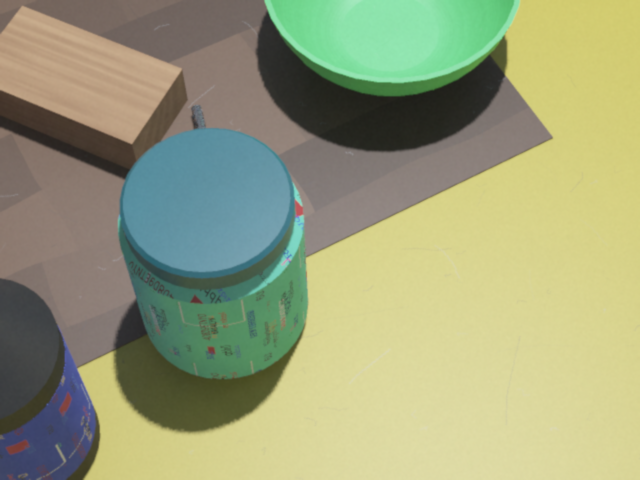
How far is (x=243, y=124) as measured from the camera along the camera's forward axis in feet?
2.391

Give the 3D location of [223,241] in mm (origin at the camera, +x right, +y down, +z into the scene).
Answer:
(-42, 1, 566)

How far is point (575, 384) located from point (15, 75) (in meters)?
0.343

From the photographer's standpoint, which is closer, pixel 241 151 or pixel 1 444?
pixel 1 444

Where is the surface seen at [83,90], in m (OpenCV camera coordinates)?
(-0.129, -0.081, 0.706)

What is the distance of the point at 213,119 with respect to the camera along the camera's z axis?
0.731m

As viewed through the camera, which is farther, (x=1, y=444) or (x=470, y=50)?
(x=470, y=50)

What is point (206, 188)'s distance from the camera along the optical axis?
580 millimetres

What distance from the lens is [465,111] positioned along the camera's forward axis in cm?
73.0

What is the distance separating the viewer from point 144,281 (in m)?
0.579

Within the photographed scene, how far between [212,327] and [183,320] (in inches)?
0.54

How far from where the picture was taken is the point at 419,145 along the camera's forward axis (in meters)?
0.720

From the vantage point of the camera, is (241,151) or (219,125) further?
(219,125)

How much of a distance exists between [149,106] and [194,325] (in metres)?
0.158

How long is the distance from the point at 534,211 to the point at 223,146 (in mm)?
194

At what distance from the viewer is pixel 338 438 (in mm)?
637

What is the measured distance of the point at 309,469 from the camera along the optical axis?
62.9cm

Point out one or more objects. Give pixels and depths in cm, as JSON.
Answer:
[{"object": "jar", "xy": [215, 251], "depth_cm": 56.4}]
